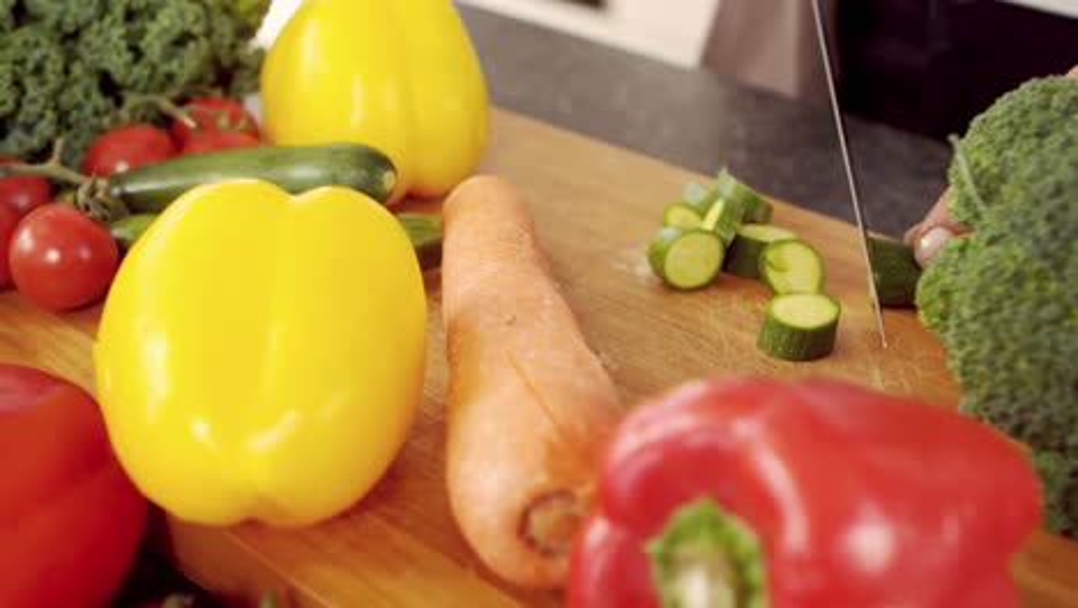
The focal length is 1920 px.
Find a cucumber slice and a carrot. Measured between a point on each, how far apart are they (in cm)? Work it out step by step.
Cucumber slice: pixel (800, 325), depth: about 67.1 cm
Carrot: pixel (517, 392), depth: about 58.6 cm
Offset across the image: about 10.0 cm
Depth offset = 67.1 - 58.6 = 8.5 cm
Distance = sqrt(offset across the image^2 + depth offset^2) = sqrt(10.0^2 + 8.5^2) = 13.1 cm
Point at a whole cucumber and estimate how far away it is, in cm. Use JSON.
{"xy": [259, 166], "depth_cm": 73.7}
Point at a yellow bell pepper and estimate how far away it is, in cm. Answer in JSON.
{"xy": [261, 351], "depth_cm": 56.9}
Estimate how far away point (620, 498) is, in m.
0.491
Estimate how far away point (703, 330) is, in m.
0.701
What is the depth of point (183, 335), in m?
0.565
